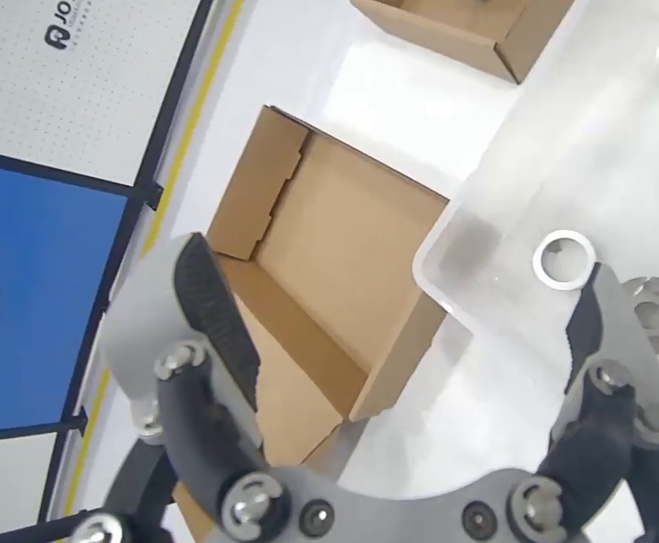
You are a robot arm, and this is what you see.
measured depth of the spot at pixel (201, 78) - 65.1in
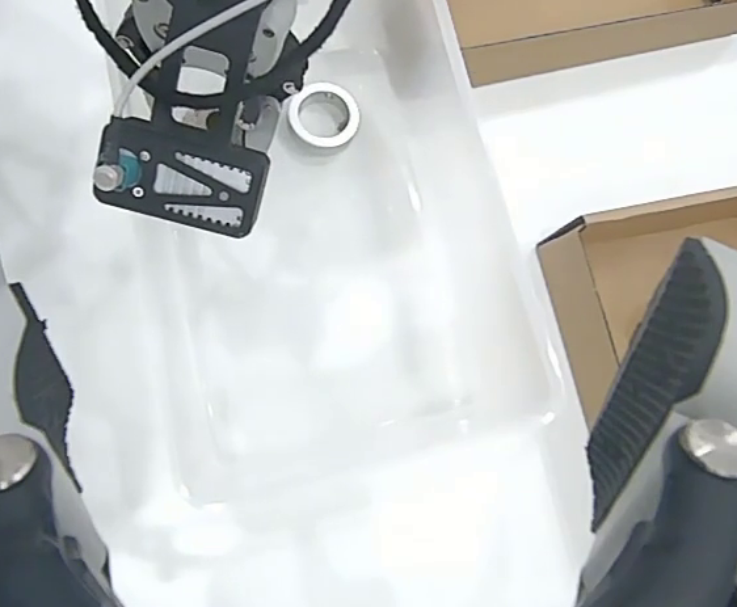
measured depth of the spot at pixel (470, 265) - 16.5in
